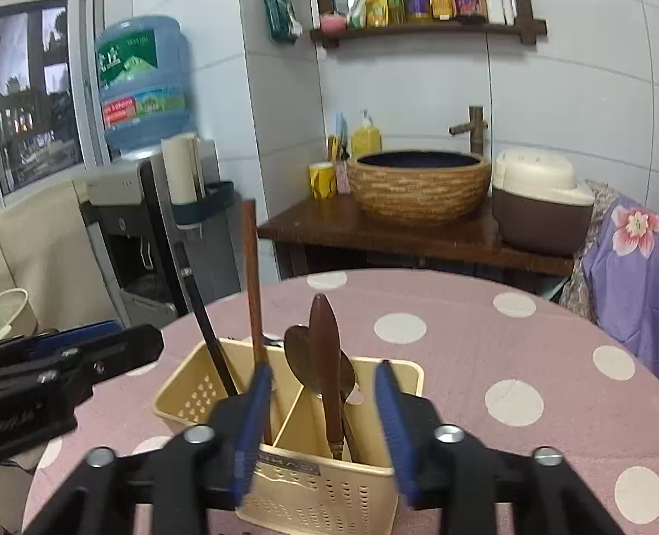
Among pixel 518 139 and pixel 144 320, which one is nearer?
pixel 518 139

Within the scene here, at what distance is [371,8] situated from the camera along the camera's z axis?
0.831m

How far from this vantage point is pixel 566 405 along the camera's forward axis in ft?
0.940

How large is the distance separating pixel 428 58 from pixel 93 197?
1125 mm

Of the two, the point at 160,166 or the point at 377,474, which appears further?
the point at 160,166

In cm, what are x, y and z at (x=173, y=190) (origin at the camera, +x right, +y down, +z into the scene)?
(-38.3, -19.5, 76.6)

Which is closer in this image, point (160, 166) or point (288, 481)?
point (288, 481)

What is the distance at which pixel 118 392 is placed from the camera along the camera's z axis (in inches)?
14.63

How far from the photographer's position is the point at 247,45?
756 millimetres

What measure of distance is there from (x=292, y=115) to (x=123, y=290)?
0.788 m

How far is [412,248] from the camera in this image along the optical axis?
73.6 cm

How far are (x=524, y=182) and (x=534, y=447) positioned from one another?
480 millimetres

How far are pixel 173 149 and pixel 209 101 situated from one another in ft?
0.834

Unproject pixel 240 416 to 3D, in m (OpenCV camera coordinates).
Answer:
(-0.024, 0.040, 0.084)

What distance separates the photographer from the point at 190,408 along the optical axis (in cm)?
18.9

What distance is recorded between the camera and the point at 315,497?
15.6 centimetres

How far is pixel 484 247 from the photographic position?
0.661m

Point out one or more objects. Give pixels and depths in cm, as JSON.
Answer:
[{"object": "utensil caddy", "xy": [316, 502], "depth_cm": 16.2}, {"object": "tabletop", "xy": [515, 346], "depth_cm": 38.8}, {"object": "wooden-handled spoon", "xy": [327, 369], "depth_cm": 16.9}]
